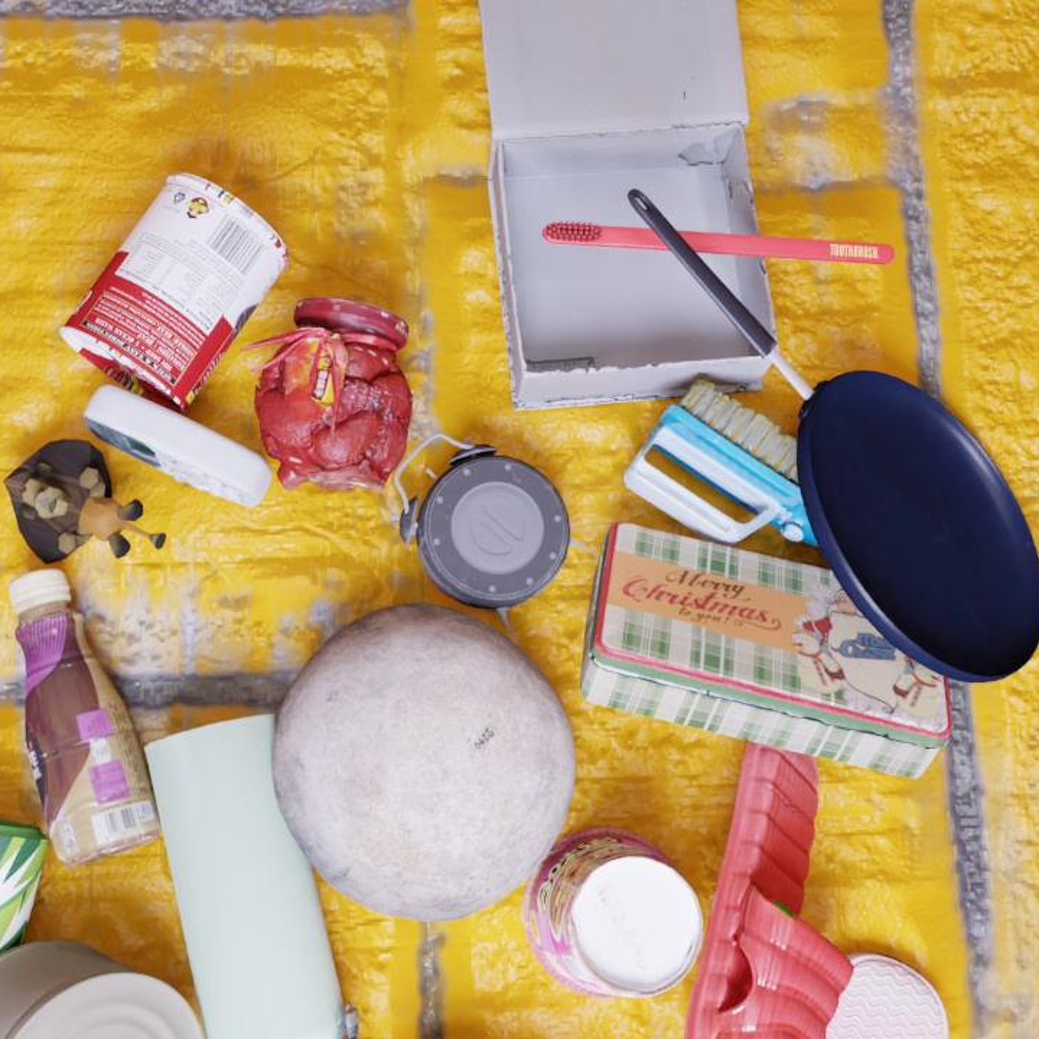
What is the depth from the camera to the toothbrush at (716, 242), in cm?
78.0
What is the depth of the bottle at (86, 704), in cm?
75.2
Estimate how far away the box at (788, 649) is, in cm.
76.2
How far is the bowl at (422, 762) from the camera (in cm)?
72.4
